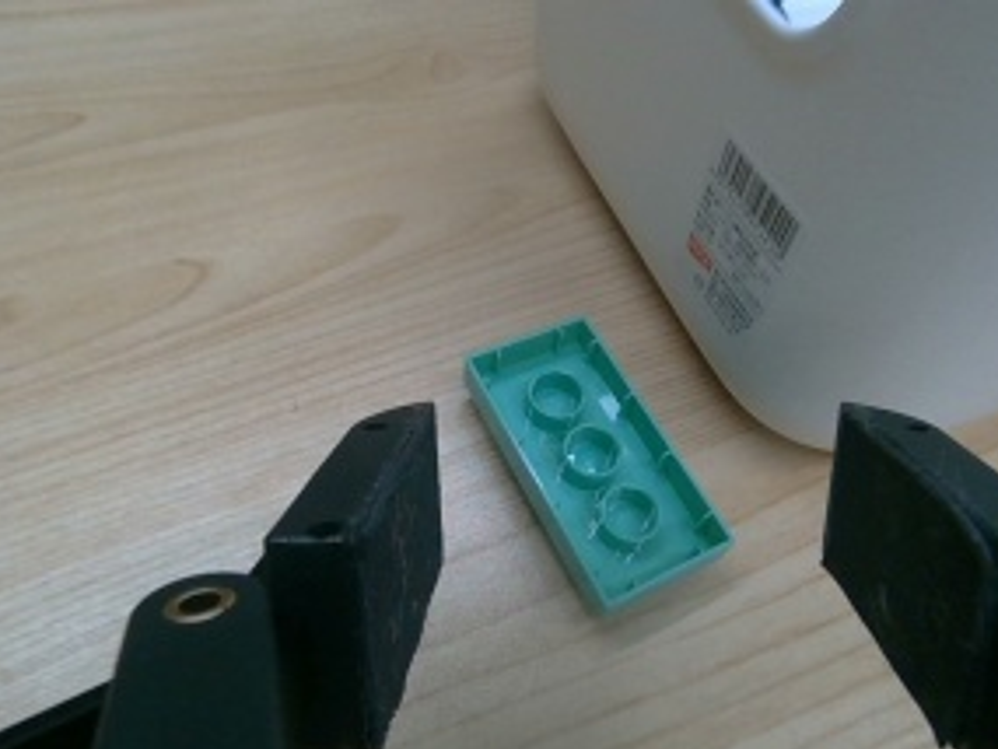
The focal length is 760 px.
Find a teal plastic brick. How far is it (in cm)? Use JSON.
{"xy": [635, 526], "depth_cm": 16.1}
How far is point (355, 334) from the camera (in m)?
0.185
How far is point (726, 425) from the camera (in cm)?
18.8
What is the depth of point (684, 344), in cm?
19.9
